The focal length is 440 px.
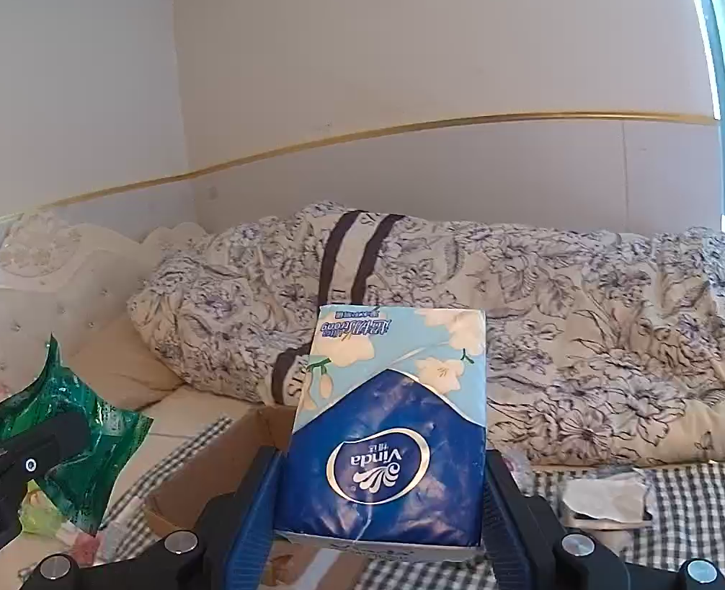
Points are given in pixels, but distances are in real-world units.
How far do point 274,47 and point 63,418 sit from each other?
69.18 inches

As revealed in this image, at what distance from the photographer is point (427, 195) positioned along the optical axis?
144.4cm

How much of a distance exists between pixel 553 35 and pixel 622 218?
61.0 centimetres

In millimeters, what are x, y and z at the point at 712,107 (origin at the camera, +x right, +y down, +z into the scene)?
(1040, -608, 949)

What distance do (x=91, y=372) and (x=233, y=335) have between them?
440 millimetres

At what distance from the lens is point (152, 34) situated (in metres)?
1.62

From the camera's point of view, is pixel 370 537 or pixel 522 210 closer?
pixel 370 537

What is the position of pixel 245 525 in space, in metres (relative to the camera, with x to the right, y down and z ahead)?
(-0.025, 0.047, 0.080)

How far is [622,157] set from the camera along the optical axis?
1.13 meters

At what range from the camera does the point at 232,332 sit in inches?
38.70

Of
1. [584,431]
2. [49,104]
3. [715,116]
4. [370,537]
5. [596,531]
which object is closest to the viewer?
[370,537]

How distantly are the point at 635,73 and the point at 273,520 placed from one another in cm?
146.1

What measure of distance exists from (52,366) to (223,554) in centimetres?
13.5

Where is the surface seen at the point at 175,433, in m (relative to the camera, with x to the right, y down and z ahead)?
(-0.411, 0.291, 0.876)

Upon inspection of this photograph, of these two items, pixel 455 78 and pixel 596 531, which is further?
pixel 455 78

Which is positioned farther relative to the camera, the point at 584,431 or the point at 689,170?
the point at 689,170

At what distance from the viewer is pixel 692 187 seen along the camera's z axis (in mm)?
1052

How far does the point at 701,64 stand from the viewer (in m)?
0.92

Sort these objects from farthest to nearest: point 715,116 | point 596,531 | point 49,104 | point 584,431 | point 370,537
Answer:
point 49,104 → point 715,116 → point 584,431 → point 596,531 → point 370,537

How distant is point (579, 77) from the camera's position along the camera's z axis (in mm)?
1127

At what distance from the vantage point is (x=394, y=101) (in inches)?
55.84

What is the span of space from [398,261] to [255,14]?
4.295 ft

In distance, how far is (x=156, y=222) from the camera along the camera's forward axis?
173.0 cm
